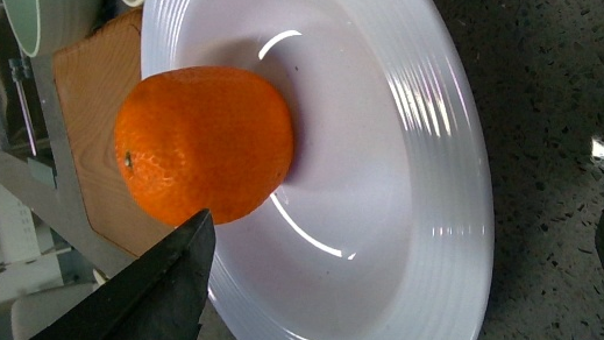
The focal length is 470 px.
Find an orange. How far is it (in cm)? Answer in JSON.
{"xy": [203, 134], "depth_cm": 17.2}
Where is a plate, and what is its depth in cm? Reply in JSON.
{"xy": [350, 283], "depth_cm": 19.1}
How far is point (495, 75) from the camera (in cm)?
14.3
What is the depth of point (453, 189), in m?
0.120
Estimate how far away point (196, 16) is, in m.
0.213
